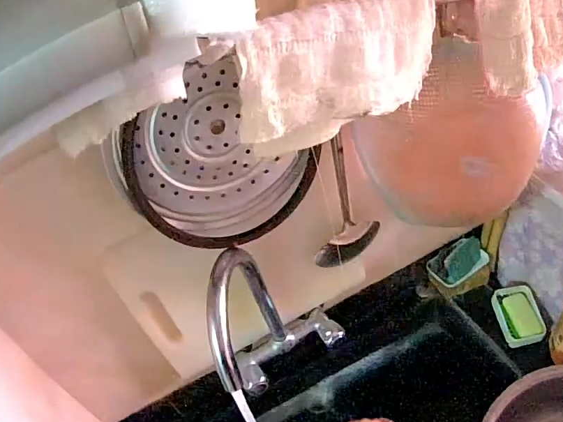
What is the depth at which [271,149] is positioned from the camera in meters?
0.432

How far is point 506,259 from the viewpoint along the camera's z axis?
32.54 inches

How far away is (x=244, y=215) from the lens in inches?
21.00

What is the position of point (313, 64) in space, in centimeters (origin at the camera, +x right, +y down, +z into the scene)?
(2.4, -12.8, 35.7)

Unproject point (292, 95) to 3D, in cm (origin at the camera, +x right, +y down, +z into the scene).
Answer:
(0.8, -10.3, 37.3)

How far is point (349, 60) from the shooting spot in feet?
1.198

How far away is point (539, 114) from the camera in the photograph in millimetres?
483

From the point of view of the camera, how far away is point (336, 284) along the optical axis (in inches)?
28.84

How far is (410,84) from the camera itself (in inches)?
16.04

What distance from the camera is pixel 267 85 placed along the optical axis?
35.7 centimetres

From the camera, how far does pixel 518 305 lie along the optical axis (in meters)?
0.740
